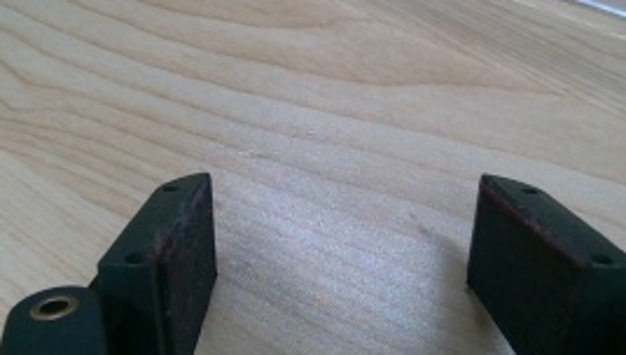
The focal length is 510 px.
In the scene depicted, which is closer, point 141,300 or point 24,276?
point 141,300

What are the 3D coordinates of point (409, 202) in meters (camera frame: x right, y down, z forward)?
(0.023, 0.006, 0.120)

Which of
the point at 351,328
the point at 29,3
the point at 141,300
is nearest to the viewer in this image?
the point at 141,300

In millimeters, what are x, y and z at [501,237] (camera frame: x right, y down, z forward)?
(32, 10, 86)

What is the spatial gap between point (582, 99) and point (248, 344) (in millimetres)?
107

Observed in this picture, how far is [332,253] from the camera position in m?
0.113

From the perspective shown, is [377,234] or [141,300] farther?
[377,234]

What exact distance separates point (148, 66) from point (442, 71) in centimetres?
8.1

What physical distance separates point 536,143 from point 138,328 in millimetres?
105

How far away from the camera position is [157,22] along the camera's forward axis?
148 millimetres

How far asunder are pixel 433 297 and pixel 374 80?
6.0 cm

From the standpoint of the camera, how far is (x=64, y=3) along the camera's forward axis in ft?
0.496

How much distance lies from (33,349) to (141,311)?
0.045 feet

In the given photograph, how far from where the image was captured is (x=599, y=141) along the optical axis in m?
0.130

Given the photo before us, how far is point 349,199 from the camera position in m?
0.120

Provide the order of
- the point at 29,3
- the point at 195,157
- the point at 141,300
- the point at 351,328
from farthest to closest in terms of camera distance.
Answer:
the point at 29,3, the point at 195,157, the point at 351,328, the point at 141,300

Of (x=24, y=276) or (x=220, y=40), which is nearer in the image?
(x=24, y=276)

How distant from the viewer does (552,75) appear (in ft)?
0.460

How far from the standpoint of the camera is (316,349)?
10.2 centimetres

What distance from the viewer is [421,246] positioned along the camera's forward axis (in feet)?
0.376

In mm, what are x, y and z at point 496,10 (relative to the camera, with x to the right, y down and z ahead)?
(54, -49, 152)

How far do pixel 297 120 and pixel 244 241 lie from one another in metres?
0.036

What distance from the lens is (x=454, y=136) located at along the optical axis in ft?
0.426
